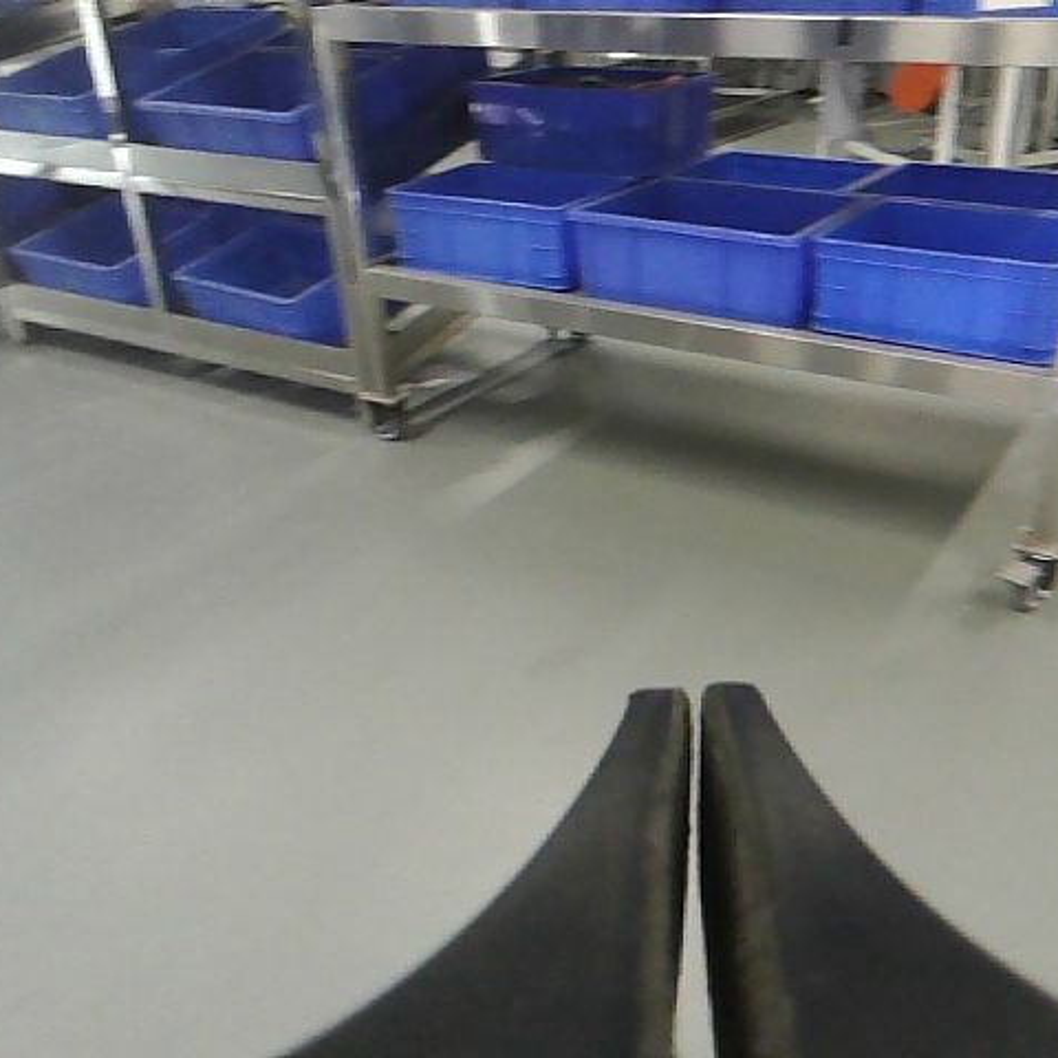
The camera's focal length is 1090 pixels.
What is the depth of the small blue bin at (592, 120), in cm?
243.5
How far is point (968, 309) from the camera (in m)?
1.737
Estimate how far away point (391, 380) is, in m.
2.426
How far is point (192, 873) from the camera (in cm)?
131.3
